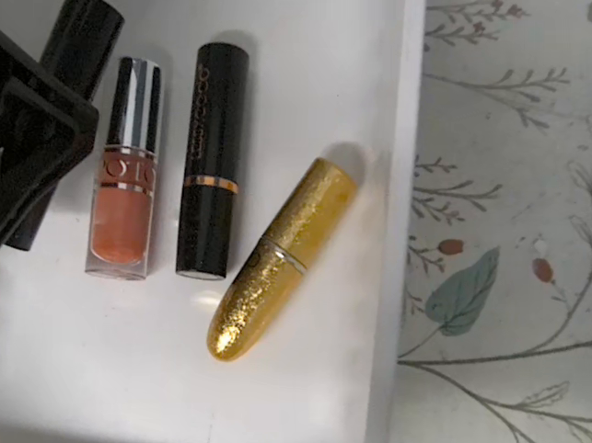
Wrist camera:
which farther the point at x=342, y=439 or the point at x=46, y=166:
point at x=342, y=439
the point at x=247, y=30 depth (cm):
25.2
est. distance the point at x=342, y=439 to the point at x=294, y=200 (cm):
8.0
viewer distance to the point at x=294, y=200 (cm):
22.2
the point at x=365, y=280–the point at x=46, y=166 distance (cm):
11.1
range to the point at x=365, y=280 (cm):
22.1
estimated depth of the point at x=50, y=276 (cm):
24.1
